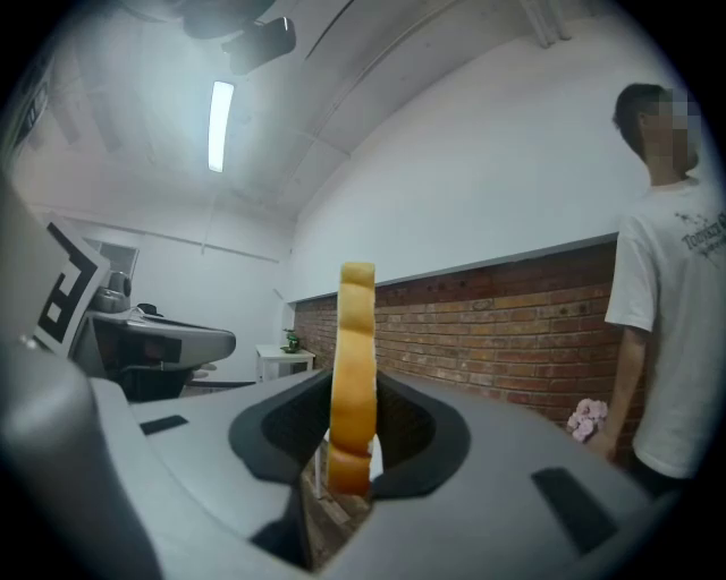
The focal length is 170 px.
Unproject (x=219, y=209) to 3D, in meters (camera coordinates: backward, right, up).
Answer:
(-2.164, -2.210, 1.308)

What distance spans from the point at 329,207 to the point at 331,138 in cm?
79.4

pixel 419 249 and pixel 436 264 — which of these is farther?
pixel 419 249

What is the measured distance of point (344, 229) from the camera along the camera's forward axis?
153.4 cm

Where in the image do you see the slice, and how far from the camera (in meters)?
[354,363], 0.099 meters

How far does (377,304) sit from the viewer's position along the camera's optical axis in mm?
1270

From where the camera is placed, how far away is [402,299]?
3.595 ft

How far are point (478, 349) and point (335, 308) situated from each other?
131.4 cm

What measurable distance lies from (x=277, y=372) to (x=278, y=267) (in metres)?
1.718

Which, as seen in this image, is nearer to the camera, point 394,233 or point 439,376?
point 439,376

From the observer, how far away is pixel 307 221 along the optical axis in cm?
244.3

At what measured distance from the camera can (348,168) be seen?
169.3cm

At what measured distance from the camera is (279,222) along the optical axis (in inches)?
111.38

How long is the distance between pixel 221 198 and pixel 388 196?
9.132ft

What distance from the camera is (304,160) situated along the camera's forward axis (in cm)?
181.0

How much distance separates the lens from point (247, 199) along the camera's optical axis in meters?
2.470

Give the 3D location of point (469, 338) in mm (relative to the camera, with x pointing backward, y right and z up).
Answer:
(-728, 537, -231)

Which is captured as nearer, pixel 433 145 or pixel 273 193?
pixel 433 145
